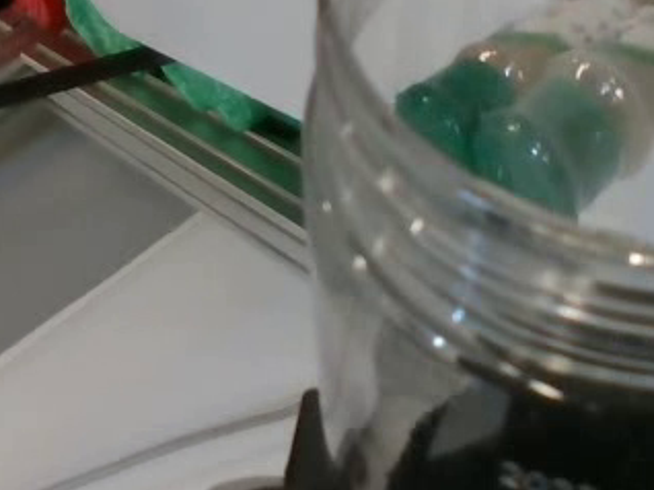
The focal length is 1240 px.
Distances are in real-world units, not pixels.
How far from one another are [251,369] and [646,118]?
52.8 cm

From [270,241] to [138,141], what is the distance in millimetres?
174

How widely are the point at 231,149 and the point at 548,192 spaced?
1.972 feet

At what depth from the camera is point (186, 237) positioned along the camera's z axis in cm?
96.5

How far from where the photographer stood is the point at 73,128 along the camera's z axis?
3.695ft

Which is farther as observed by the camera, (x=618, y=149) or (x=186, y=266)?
(x=186, y=266)

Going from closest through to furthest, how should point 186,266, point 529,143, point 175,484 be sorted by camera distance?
point 529,143 < point 175,484 < point 186,266

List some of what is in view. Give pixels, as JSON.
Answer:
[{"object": "jar", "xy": [624, 233]}]

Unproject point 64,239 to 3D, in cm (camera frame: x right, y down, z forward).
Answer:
(-21.2, -0.4, 100.1)

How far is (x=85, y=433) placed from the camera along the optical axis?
82.9 cm

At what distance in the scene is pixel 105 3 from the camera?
0.807 meters

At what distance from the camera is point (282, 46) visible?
648 millimetres

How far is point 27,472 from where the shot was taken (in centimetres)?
81.5

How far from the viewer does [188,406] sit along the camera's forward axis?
2.710 feet

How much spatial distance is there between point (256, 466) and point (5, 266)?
331 millimetres

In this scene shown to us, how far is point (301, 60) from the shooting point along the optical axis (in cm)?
64.1

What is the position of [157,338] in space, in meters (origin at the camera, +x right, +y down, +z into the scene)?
(-0.121, 0.067, 0.883)

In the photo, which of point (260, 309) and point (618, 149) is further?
point (260, 309)
